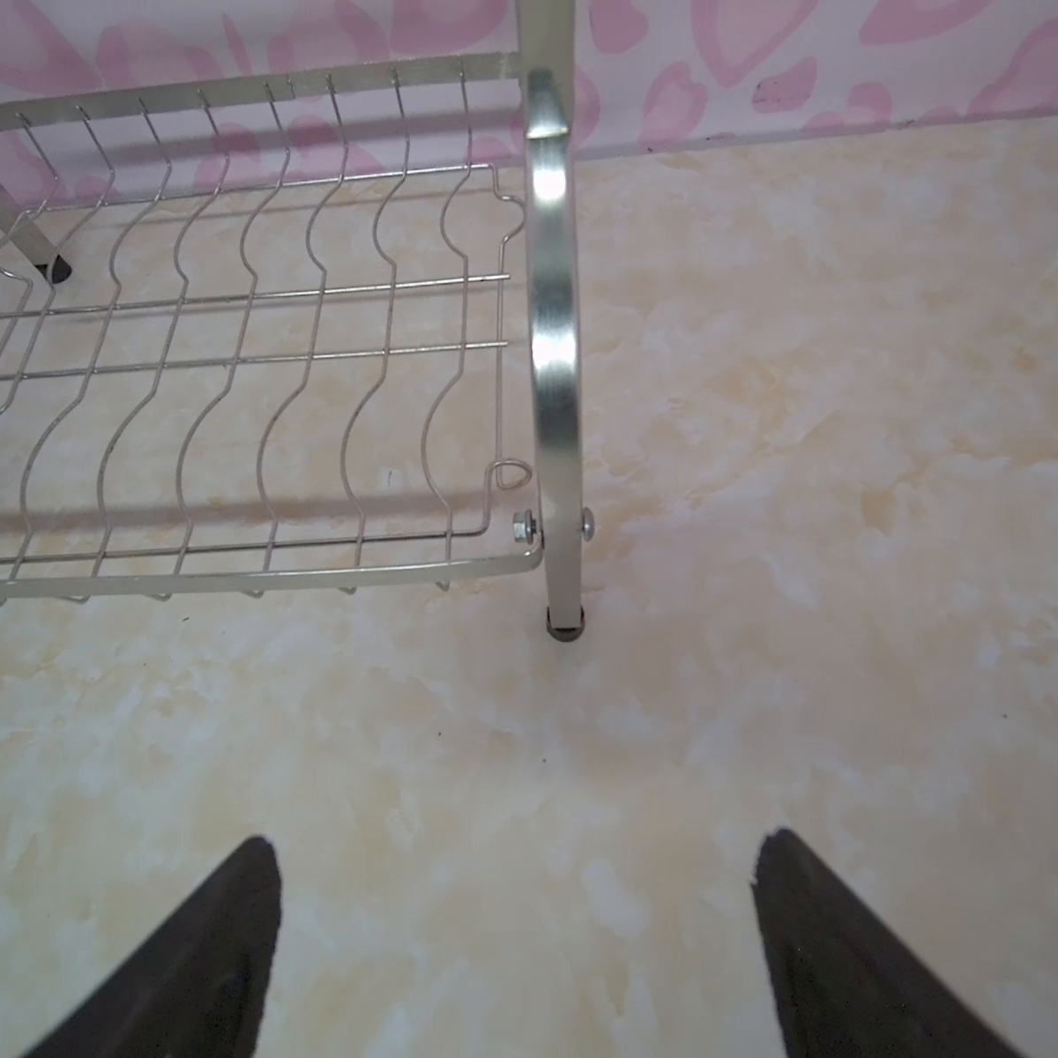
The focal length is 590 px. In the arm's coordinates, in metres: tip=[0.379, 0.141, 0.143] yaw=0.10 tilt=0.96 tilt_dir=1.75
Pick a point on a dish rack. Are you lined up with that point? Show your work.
Dish rack: at (183, 416)
Spot straight below the gripper: (545, 868)
Error right in the picture ≈ -0.186 m
Error up in the picture ≈ 0.201 m
Picture right, in the arm's axes = (cos(yaw), sin(yaw)) = (cos(0.10), sin(0.10)) = (0.995, 0.100)
Picture up, in the arm's axes = (-sin(yaw), cos(yaw)) = (-0.100, 0.995)
Move = error right * picture right + error up * picture up = -0.186 * (0.995, 0.100) + 0.201 * (-0.100, 0.995) = (-0.205, 0.181) m
Target = tip + move = (0.379, 0.141) + (-0.205, 0.181) = (0.174, 0.322) m
Distance to move = sqrt((-0.205)^2 + 0.181^2) = 0.273 m
Lined up (within 0.02 m)? 0.273 >= 0.02, so no
